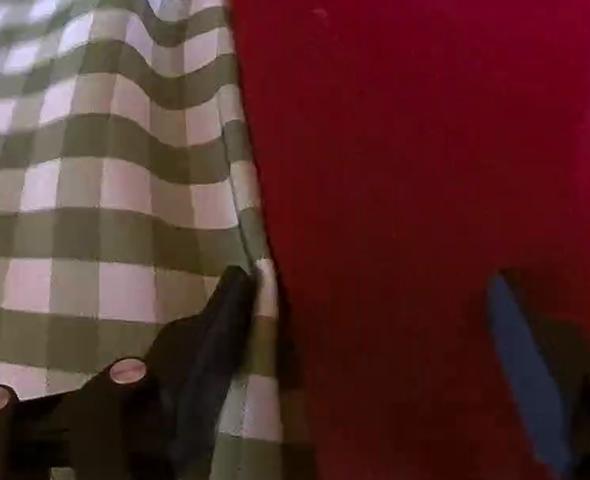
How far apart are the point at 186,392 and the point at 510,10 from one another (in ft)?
0.59

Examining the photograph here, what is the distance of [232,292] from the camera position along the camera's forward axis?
0.358 feet

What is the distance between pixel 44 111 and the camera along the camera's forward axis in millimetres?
140

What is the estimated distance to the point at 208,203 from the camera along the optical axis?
0.441ft

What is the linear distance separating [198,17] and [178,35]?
0.034ft

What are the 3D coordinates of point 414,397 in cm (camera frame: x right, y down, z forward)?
(2.8, 3.9, 11.4)

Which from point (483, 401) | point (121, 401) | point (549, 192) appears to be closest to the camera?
point (121, 401)

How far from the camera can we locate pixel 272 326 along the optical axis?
11.6 centimetres

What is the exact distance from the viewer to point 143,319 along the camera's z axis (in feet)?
0.37

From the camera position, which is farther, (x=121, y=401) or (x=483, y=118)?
(x=483, y=118)

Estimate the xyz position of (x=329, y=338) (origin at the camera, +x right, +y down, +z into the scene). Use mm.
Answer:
(8, 24, 119)

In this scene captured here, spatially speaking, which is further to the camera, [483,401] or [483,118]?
[483,118]

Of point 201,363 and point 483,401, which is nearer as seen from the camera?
point 201,363

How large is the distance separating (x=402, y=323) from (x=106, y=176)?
8.7 centimetres

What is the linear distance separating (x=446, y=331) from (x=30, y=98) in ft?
0.49

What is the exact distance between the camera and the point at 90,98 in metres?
0.14

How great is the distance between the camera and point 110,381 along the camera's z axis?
8.0 centimetres

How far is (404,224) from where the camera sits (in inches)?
5.12

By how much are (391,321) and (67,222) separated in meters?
0.09

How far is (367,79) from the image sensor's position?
14.9 cm

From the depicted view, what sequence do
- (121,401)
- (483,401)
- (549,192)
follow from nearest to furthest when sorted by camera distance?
1. (121,401)
2. (483,401)
3. (549,192)

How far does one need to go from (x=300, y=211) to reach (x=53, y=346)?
0.07 meters

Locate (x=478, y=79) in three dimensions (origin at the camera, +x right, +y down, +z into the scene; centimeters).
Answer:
(6.2, -5.4, 15.2)
